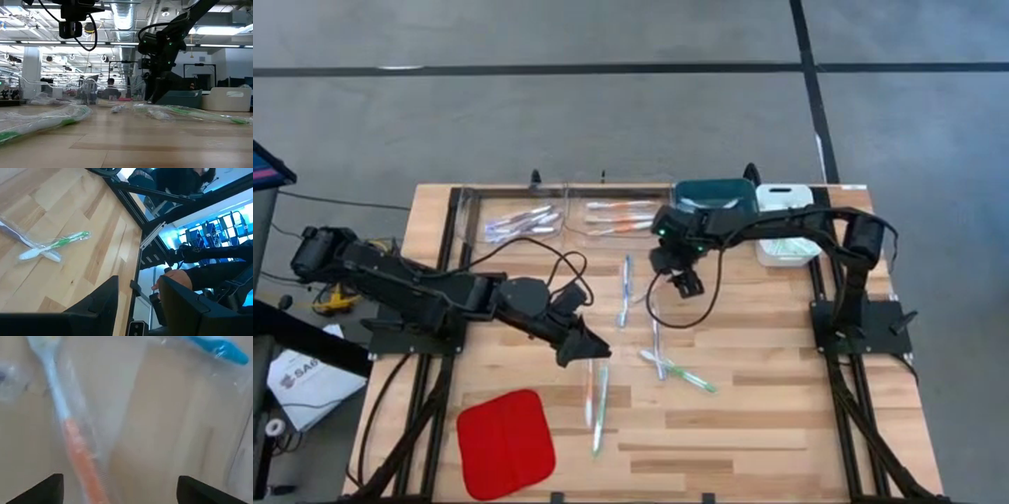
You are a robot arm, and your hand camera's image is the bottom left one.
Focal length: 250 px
In this picture, how far from the camera is the orange handle at (82,476)? I need it in metres. A rough figure will do. Tell me briefly. In this image, the depth of the orange handle at (82,476) is roughly 0.13 m.
Sighting down the gripper, is the orange handle at (82,476) within 0.037 m of that line? Yes.
